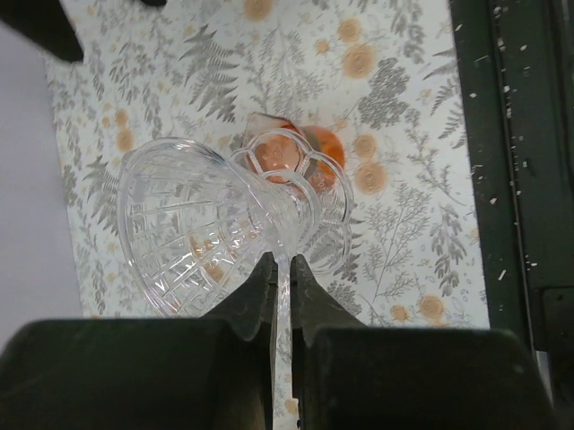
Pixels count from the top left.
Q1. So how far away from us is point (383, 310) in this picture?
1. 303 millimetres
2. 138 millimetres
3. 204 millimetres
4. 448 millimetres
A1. 4. 448 millimetres

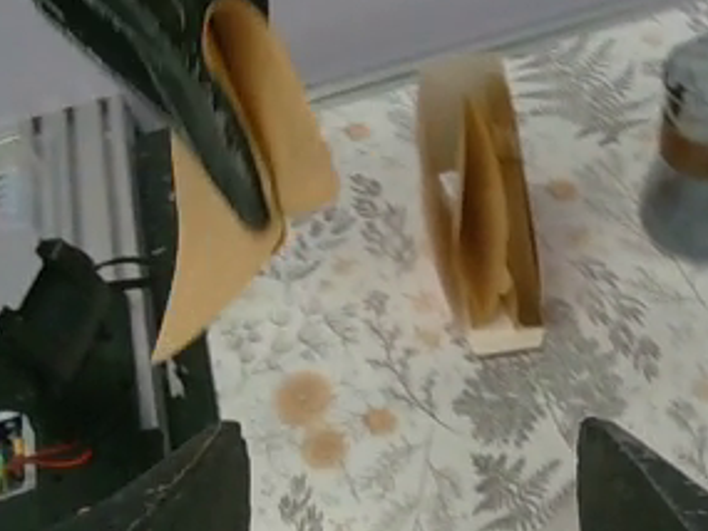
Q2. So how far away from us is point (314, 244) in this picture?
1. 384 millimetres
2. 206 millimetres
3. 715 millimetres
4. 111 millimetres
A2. 3. 715 millimetres

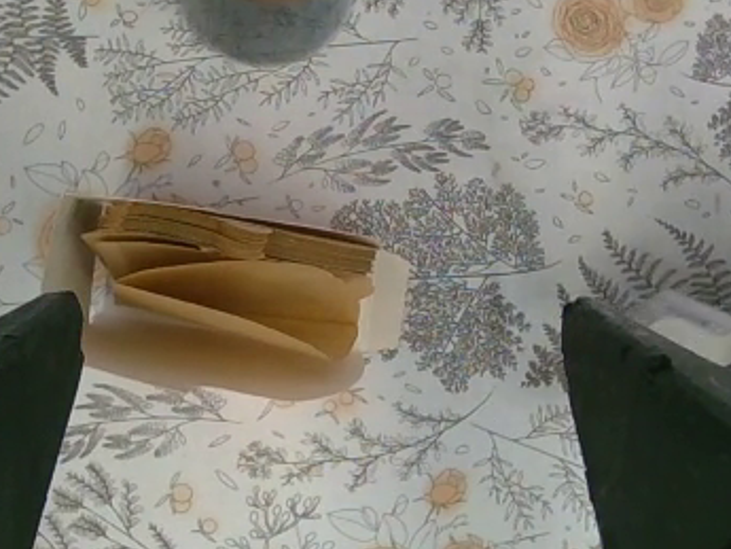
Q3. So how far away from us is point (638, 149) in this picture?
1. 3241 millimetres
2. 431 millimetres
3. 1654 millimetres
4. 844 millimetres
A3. 2. 431 millimetres

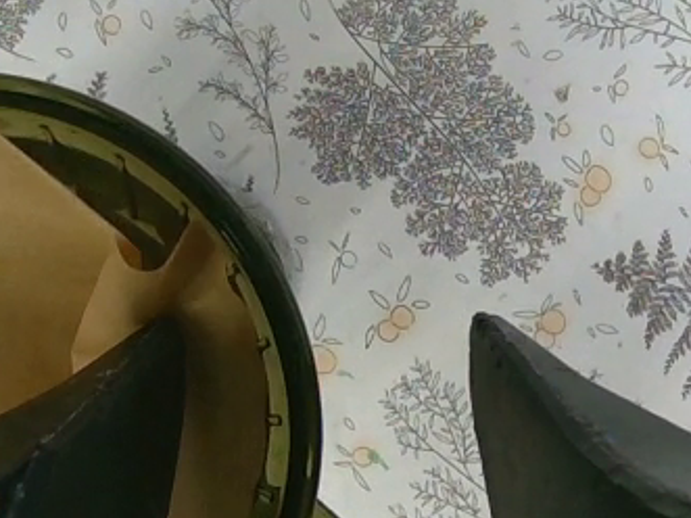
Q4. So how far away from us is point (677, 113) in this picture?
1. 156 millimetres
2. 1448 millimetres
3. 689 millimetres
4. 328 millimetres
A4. 4. 328 millimetres

